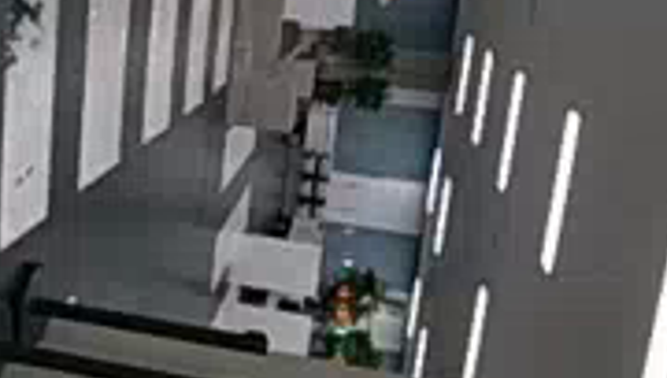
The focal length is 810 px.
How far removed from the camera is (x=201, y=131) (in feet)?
18.86

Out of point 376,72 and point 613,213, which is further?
point 376,72

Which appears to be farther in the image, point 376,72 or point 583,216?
point 376,72

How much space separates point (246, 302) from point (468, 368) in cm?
271.6

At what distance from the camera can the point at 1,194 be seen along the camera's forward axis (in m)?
2.48

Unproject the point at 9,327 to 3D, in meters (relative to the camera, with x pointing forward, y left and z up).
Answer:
(2.616, 1.095, -0.480)

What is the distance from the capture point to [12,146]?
251.3 cm

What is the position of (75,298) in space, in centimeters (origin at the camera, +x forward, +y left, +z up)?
(341.2, 112.0, -48.4)

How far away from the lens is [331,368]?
3.21m

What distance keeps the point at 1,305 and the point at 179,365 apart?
0.90m

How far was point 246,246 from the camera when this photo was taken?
7888mm

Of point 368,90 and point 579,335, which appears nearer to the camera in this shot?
point 579,335

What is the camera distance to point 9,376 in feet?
8.71

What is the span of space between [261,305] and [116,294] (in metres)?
4.04

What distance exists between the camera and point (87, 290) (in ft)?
11.68

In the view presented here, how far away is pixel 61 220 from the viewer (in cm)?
308.5

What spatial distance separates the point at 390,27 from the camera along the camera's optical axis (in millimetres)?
13750

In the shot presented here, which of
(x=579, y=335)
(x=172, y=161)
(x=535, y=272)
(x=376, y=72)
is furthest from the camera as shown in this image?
(x=376, y=72)

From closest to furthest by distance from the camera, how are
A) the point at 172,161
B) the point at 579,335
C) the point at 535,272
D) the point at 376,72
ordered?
the point at 172,161 → the point at 579,335 → the point at 535,272 → the point at 376,72

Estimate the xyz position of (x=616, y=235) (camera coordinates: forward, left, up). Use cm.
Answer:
(532.0, -164.9, -26.0)

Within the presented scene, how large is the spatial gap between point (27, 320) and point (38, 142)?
659 mm

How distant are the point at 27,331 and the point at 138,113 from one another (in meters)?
1.48

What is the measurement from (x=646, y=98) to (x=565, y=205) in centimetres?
162.8
